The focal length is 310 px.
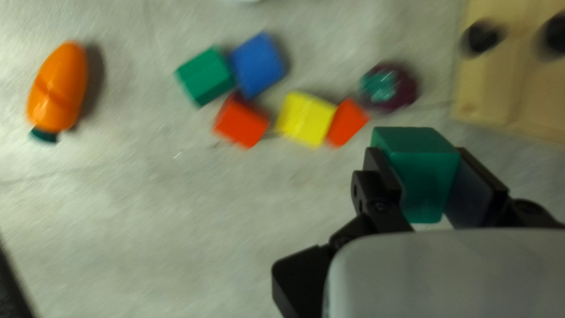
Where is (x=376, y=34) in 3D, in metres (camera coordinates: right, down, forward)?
(0.097, -0.128, 0.322)

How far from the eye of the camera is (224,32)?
287 mm

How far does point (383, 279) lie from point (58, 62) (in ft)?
0.914

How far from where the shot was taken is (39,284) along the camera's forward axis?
322 millimetres

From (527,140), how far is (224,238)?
421mm

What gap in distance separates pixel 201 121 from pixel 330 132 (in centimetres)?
12.7

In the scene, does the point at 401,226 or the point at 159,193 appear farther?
the point at 159,193

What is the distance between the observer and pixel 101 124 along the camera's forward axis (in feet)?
0.942

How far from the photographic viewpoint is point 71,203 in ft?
0.997

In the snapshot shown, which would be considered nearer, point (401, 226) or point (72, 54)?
point (401, 226)

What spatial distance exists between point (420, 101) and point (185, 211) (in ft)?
0.960

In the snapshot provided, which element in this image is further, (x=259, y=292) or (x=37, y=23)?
(x=259, y=292)

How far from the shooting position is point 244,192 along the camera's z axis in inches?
13.64

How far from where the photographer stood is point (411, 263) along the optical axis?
73 mm

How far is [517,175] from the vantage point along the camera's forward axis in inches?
17.53

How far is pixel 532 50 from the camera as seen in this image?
0.271m

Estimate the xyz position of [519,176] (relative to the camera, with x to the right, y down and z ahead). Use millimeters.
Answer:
(337, 23, 447)

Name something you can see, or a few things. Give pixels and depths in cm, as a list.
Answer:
- blue block (257,64): 27.3 cm
- toy carrot (56,90): 24.4 cm
- green block (415,155): 14.2 cm
- yellow cube (305,118): 29.6 cm
- orange cube (346,121): 31.0 cm
- wooden cabinet (508,88): 30.0 cm
